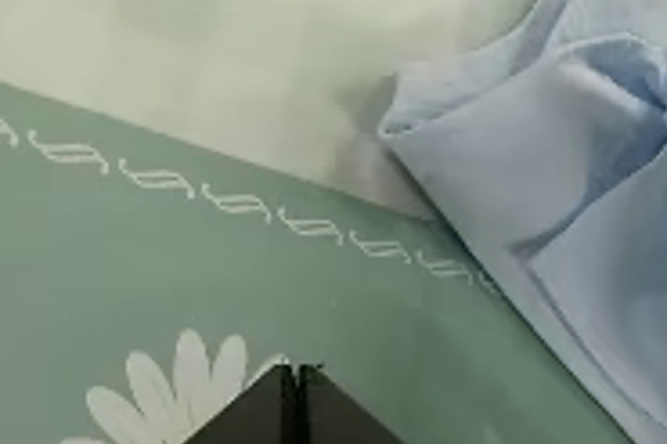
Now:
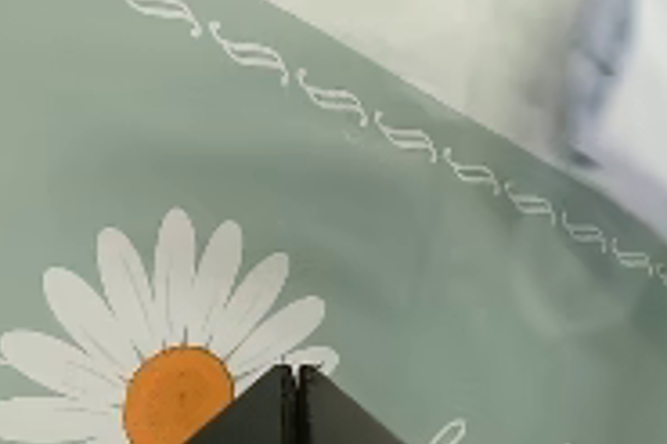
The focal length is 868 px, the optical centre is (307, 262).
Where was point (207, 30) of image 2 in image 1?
[198, 187]
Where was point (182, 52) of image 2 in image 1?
[179, 207]
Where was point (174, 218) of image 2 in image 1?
[187, 337]
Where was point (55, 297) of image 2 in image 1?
[97, 409]
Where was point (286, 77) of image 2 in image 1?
[268, 213]
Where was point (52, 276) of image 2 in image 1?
[93, 394]
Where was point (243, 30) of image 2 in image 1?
[227, 182]
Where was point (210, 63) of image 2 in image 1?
[203, 211]
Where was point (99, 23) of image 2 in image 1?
[111, 196]
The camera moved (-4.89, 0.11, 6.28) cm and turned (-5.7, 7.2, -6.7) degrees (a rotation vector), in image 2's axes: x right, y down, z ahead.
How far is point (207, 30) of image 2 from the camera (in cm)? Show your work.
Same point in image 1: (198, 187)
Lens distortion: small
Without the rotation = (198, 187) rotated by (5.7, -7.2, 6.7) degrees = (98, 77)
Disparity in x = 98 - 207 = -109 px
Pixels from centre = 98 - 307 = -209 px
Depth = (focal length · move right - pixels from centre · move ahead) / disparity = (868 · (-4.89) - (-209) · 6.28) / (-109) = (-4244.52 - (-1312.52)) / (-109) = -2932 / (-109) = 26.9 cm
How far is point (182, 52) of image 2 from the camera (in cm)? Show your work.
Same point in image 1: (179, 207)
Lens distortion: small
Without the rotation = (179, 207) rotated by (5.7, -7.2, 6.7) degrees = (76, 95)
Disparity in x = 76 - 182 = -106 px
Pixels from centre = 76 - 307 = -231 px
Depth = (focal length · move right - pixels from centre · move ahead) / disparity = (868 · (-4.89) - (-231) · 6.28) / (-106) = (-4244.52 - (-1450.68)) / (-106) = -2793.84 / (-106) = 26.4 cm
